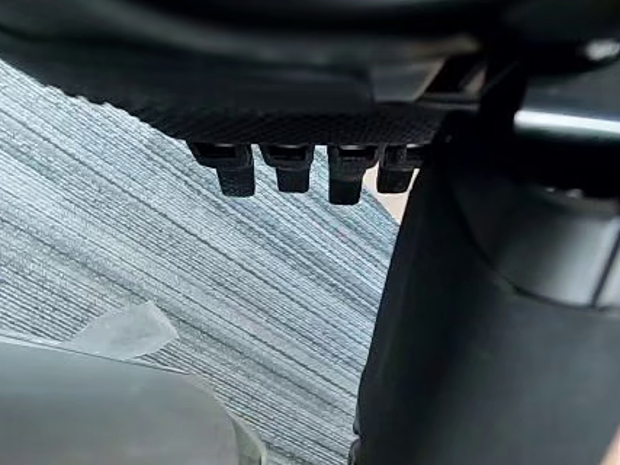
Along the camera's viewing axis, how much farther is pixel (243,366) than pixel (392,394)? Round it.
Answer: 17 in
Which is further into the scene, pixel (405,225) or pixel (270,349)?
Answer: Pixel (270,349)
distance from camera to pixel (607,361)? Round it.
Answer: 2 in
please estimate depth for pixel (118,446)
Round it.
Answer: 3 in
